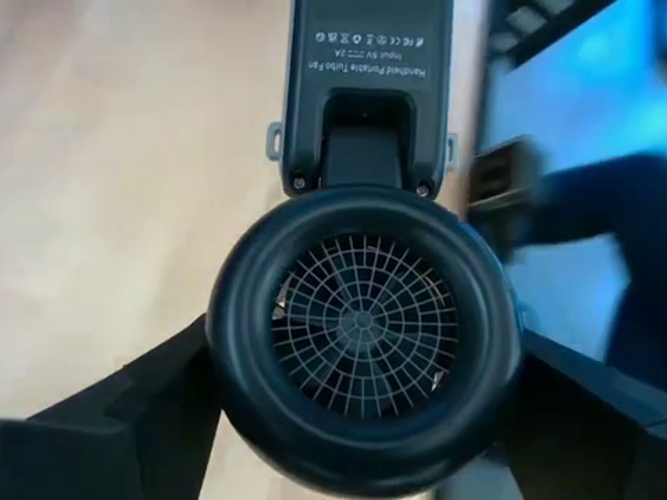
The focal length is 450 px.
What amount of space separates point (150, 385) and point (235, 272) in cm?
2.3

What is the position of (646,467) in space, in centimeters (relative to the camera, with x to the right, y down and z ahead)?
(3.5, 2.4, 5.2)

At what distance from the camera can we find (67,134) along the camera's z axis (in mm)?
219

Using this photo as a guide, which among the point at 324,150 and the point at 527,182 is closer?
the point at 324,150

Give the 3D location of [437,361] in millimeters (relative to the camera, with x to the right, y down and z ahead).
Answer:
(18, 19, 79)

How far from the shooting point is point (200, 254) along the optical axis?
0.782 ft

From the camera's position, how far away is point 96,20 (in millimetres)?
241

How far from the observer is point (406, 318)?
8.0 centimetres

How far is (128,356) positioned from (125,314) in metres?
0.020

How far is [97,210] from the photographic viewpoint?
217 mm

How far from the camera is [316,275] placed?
8.2cm

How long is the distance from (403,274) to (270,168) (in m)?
0.206

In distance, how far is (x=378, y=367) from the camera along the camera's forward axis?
7.8 cm

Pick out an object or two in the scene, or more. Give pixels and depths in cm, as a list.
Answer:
- handheld fan (361,324): 8.0 cm

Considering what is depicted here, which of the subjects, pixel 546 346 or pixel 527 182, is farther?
pixel 527 182

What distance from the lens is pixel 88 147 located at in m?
0.222

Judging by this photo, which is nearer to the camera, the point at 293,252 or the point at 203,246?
the point at 293,252

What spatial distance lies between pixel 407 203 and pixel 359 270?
0.59 inches
